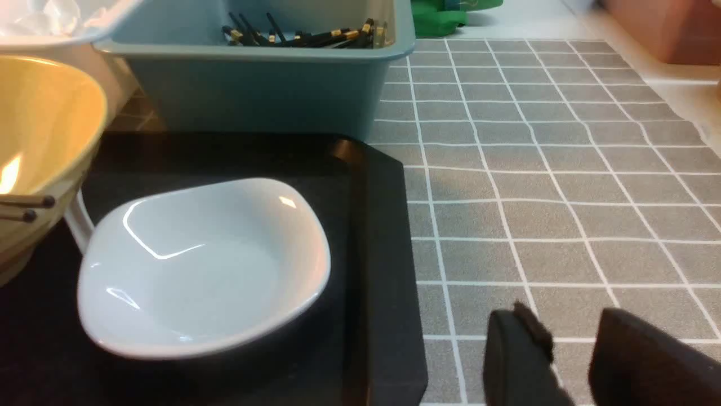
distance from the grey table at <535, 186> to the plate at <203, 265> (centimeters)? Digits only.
24.7
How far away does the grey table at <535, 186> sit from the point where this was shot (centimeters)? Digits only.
39.1
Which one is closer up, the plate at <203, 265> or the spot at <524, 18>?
plate at <203, 265>
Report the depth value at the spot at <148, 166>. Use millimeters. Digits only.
388
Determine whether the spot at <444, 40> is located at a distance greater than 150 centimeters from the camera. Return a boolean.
false
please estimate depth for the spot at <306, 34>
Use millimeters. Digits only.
595
